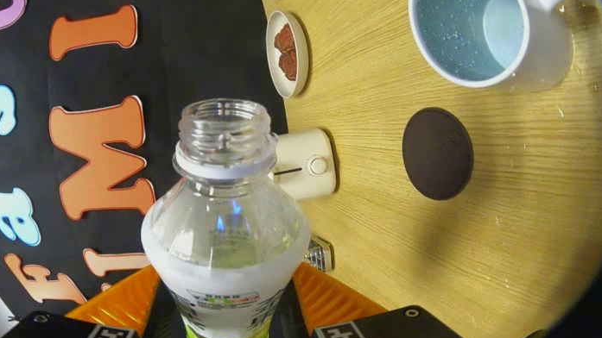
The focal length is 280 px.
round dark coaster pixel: (436, 153)
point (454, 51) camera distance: 14.9 cm
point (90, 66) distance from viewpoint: 54.0 cm
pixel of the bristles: No bristles visible
